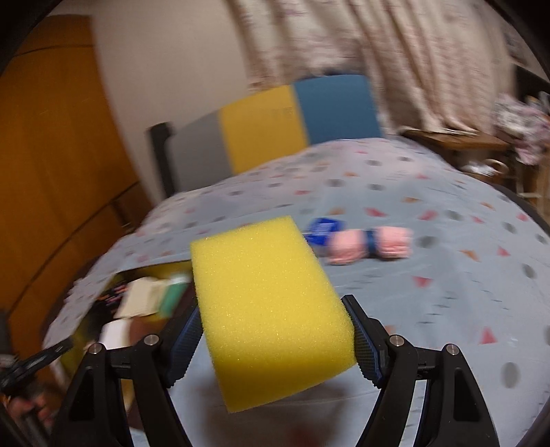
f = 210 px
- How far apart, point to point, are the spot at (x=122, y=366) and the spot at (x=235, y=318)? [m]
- 0.056m
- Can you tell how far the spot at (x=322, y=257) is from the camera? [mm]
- 326mm
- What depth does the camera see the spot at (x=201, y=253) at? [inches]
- 4.8in
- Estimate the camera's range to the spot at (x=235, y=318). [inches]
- 3.6in
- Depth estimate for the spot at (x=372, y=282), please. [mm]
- 256mm
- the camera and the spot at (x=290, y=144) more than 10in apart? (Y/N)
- Y
